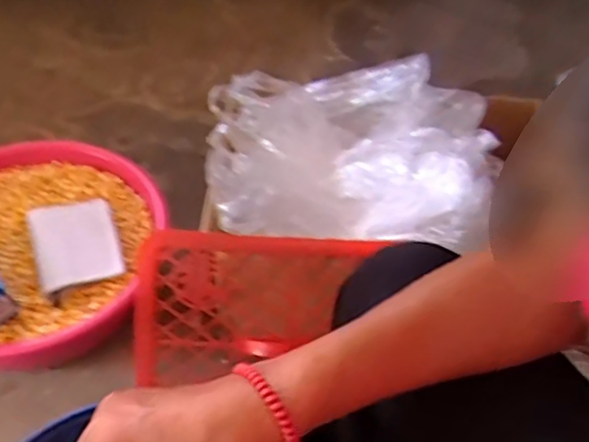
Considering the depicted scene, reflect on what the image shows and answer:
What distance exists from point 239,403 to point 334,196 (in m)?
0.53

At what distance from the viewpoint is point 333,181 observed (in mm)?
830

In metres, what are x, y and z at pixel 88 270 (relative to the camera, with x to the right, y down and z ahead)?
(-0.259, 0.062, 0.790)

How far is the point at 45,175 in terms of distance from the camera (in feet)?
3.03

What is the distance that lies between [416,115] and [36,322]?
1.819 feet

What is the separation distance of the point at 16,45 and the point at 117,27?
252 millimetres

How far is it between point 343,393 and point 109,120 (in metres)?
0.97

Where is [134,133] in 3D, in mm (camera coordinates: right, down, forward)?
(-296, -162, 1162)

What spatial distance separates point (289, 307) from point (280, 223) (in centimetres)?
10.0

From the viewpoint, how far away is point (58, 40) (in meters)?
1.37

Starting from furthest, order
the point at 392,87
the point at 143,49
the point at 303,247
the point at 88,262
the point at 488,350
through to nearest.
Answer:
the point at 143,49 → the point at 392,87 → the point at 88,262 → the point at 303,247 → the point at 488,350

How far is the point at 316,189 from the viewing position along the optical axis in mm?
793

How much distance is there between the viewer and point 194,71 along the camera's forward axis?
1325 millimetres

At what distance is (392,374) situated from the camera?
13.18 inches

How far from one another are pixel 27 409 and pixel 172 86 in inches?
28.22

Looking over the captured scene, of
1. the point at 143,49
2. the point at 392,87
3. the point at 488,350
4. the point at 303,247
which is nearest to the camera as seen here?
the point at 488,350

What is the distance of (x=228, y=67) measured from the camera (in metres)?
1.37

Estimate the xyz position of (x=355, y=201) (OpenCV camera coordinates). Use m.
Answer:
(0.077, -0.024, 0.790)

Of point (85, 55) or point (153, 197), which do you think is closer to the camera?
point (153, 197)

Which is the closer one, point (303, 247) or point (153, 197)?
point (303, 247)

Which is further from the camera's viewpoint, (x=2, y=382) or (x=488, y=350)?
(x=2, y=382)

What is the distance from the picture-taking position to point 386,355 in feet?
1.09

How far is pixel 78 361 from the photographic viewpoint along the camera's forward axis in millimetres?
818
